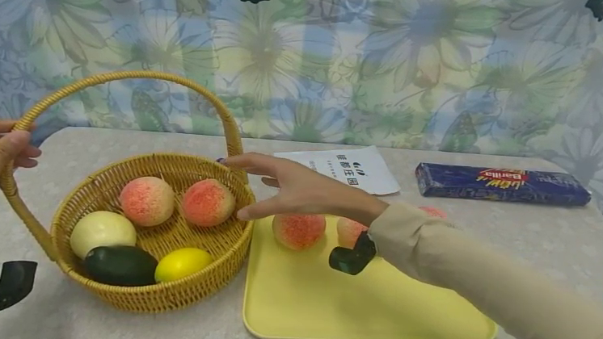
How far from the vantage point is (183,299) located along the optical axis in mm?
454

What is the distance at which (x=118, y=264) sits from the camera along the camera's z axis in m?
0.428

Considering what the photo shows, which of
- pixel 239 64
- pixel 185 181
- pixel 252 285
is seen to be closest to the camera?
pixel 252 285

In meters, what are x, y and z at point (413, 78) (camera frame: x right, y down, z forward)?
(0.187, -0.171, 0.650)

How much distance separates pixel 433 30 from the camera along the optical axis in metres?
0.596

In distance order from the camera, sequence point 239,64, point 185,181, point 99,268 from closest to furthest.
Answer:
1. point 99,268
2. point 185,181
3. point 239,64

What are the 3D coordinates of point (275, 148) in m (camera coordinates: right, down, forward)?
(-0.049, -0.045, 0.733)

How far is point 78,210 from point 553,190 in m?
0.725

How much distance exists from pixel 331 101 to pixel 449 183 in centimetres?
25.5

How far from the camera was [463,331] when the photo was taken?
468 millimetres

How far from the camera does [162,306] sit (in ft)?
1.479

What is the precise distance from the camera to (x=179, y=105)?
0.722 m

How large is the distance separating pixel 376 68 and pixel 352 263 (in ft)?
1.273

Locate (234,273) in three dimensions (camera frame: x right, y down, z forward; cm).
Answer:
(-8.8, 15.1, 51.2)

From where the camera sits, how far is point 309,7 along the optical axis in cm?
59.2

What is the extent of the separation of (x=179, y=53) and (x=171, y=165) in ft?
0.714

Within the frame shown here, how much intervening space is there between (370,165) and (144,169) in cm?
38.5

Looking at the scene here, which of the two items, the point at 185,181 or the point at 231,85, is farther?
the point at 231,85

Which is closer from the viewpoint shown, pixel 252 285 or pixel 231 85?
pixel 252 285

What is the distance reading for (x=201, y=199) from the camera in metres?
0.530

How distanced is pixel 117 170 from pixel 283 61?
1.085 feet

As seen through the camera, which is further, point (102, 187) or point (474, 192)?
point (474, 192)

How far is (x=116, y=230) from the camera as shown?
478 millimetres
